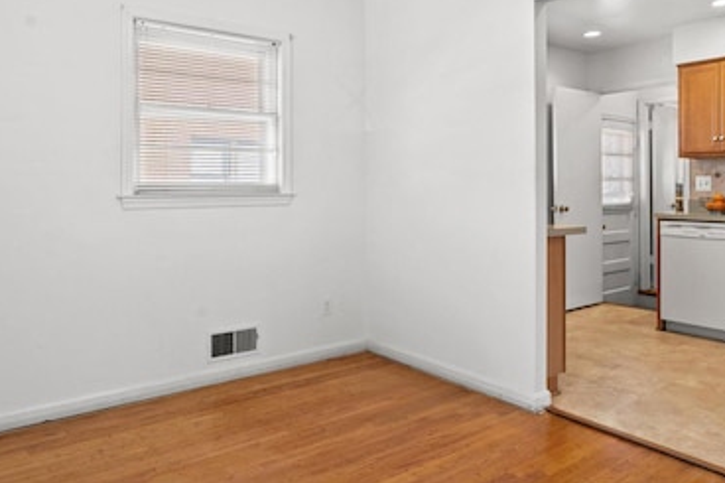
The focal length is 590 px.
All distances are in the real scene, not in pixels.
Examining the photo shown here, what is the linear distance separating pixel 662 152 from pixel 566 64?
153cm

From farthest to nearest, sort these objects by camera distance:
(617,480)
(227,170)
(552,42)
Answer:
(552,42) > (227,170) > (617,480)

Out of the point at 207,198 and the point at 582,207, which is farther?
the point at 582,207

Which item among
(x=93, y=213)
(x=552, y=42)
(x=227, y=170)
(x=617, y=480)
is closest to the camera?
(x=617, y=480)

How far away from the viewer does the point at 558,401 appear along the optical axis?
368cm

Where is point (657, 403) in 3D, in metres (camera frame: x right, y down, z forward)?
(1.70, 0.92, 3.67)

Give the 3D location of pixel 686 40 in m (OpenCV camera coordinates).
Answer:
(2.97, -1.87, 5.50)

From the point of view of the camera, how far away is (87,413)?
3.42 meters

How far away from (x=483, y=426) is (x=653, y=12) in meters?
3.92

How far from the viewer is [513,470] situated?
287 centimetres

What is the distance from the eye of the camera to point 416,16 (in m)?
4.14

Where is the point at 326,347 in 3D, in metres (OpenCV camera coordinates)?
(-0.29, 0.78, 4.52)

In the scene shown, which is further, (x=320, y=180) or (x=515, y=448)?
(x=320, y=180)

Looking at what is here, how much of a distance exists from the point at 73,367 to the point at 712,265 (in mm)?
4927

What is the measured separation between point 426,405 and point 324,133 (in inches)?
80.4

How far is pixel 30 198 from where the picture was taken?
3149 millimetres

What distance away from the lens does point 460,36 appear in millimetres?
3831

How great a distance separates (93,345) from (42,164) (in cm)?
108

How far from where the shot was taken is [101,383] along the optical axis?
3.49 meters

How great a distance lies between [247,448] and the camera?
9.94 ft

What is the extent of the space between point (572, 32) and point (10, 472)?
562cm

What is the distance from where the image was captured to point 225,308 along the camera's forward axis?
3967mm

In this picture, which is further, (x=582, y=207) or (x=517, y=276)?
(x=582, y=207)
